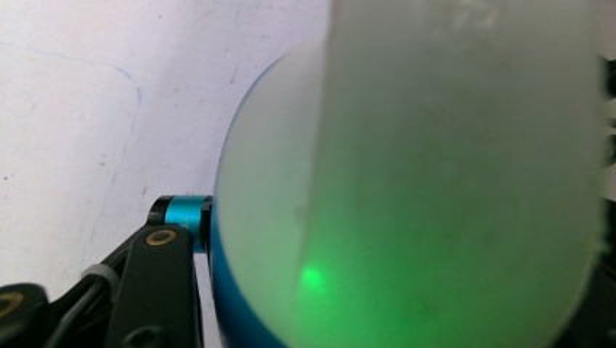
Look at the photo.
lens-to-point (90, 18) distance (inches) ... 10.1
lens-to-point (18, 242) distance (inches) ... 8.7
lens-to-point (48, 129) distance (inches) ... 9.4
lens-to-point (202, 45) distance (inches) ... 9.7
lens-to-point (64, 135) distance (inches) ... 9.3
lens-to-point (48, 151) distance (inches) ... 9.2
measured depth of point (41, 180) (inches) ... 9.1
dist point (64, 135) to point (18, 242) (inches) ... 3.2
